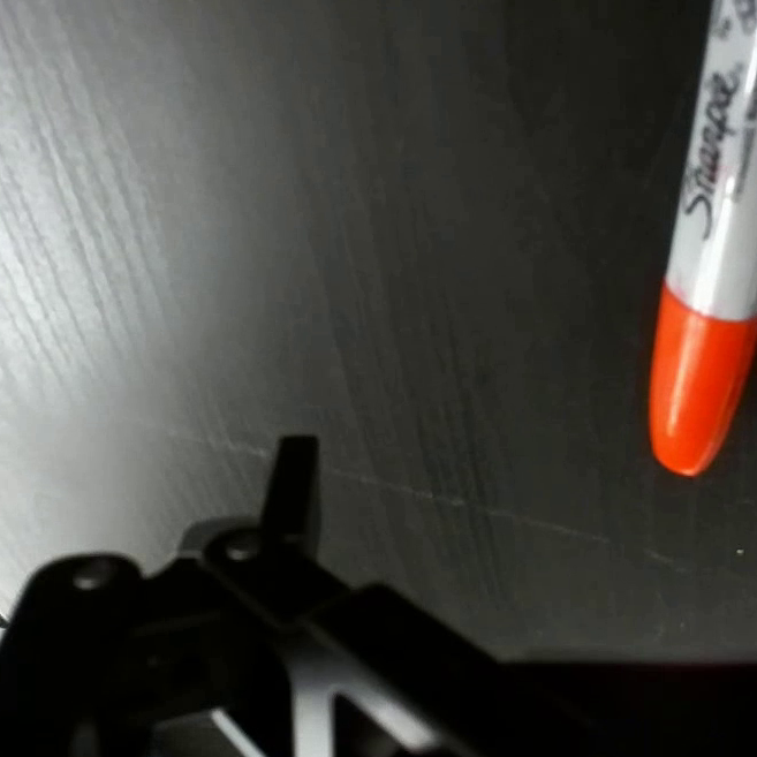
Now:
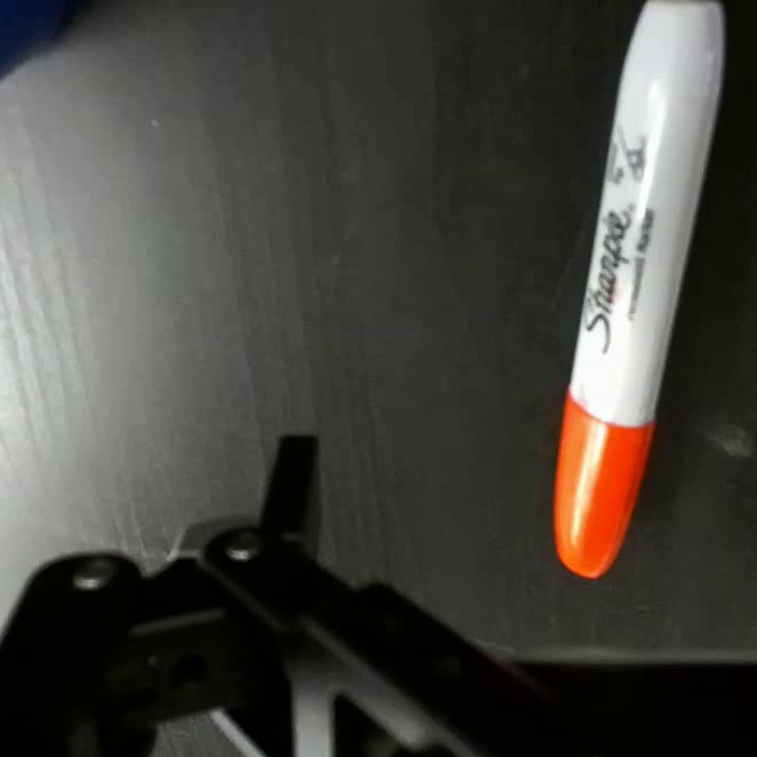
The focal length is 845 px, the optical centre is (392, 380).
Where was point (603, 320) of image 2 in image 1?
[704, 202]
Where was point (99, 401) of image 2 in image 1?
[170, 301]
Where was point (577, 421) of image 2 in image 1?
[674, 313]
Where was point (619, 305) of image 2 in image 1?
[723, 185]
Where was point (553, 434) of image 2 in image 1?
[648, 326]
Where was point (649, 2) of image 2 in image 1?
out of view
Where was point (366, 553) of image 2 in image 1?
[451, 447]
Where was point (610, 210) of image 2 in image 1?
[714, 71]
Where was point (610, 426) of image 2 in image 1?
[710, 320]
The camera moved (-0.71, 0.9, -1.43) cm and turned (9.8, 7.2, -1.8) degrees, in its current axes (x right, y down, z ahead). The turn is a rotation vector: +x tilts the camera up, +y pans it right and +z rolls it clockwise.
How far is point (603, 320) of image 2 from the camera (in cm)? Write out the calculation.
Match in image 1: (704, 202)
Lens distortion: small
Corrected for the turn = (704, 202) rotated by (-9.8, -7.2, 1.8) degrees = (586, 361)
Shift in y = 361 - 320 = 41 px
Pixels from centre = 361 - 380 = -19 px
Depth = (focal length · move down - pixels from centre · move ahead) / shift = (845 · 0.9 - (-19) · (-1.43)) / 41 = (760.5 - 27.17) / 41 = 733.33 / 41 = 17.9 cm
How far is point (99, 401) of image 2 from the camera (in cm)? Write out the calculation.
Match in image 1: (170, 301)
Lens distortion: small
Corrected for the turn = (170, 301) rotated by (-9.8, -7.2, 1.8) degrees = (53, 437)
Shift in x = 53 - 99 = -46 px
Pixels from centre = 53 - 392 = -339 px
Depth = (focal length · move right - pixels from centre · move ahead) / shift = (845 · (-0.71) - (-339) · (-1.43)) / (-46) = (-599.95 - 484.77) / (-46) = -1084.72 / (-46) = 23.6 cm
